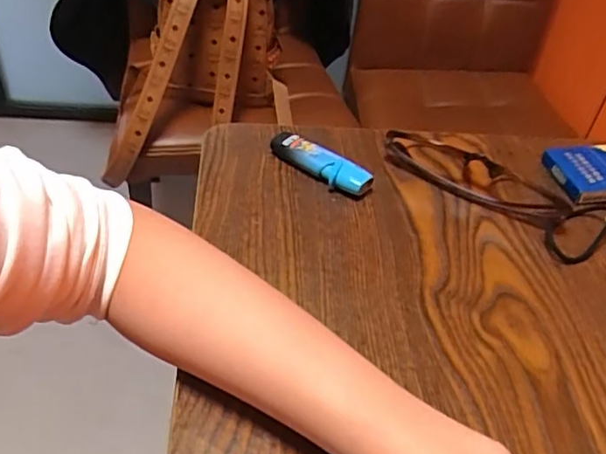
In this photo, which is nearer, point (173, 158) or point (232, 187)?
point (232, 187)

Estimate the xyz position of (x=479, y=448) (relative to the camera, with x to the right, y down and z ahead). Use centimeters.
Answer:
(7.1, 8.9, 23.4)

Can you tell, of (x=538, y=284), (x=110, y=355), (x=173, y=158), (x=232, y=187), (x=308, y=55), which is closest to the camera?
(x=538, y=284)

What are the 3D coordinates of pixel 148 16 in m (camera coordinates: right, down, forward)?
(-0.325, -0.444, 1.228)

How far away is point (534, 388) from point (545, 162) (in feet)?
0.72

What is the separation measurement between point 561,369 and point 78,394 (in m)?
1.02

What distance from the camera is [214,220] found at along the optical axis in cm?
38.4

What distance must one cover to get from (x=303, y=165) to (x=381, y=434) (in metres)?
0.24

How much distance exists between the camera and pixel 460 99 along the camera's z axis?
46.73 inches

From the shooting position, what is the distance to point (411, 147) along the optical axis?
18.71 inches

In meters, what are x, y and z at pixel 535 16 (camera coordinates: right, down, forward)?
(0.495, -0.450, 1.250)

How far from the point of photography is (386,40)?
132.7 centimetres

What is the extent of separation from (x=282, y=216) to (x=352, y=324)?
9.7 cm

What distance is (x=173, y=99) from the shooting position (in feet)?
3.49

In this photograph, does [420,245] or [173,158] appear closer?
[420,245]

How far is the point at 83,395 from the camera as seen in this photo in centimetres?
112.7

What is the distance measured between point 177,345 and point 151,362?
3.052 feet

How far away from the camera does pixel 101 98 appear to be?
1696 millimetres

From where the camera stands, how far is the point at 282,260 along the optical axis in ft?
1.19

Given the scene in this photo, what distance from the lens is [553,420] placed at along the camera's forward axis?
29.6 cm

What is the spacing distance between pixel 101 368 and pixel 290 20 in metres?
0.86

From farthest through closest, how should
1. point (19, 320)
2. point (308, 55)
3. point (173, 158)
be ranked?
point (308, 55), point (173, 158), point (19, 320)

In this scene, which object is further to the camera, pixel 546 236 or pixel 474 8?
pixel 474 8
